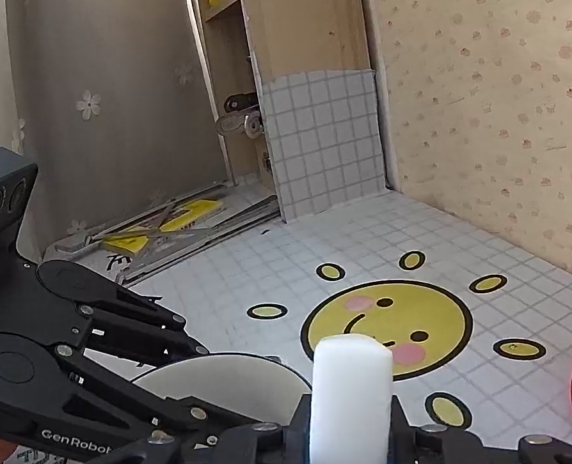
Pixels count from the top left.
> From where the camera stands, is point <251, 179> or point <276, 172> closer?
point <276, 172>
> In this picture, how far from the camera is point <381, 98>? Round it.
21 inches
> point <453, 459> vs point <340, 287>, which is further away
point <340, 287>
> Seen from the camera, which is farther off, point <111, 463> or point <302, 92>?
point <302, 92>
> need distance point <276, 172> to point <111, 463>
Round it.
18 inches
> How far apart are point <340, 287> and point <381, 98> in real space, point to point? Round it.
10 inches
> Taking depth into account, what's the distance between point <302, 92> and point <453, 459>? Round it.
18 inches
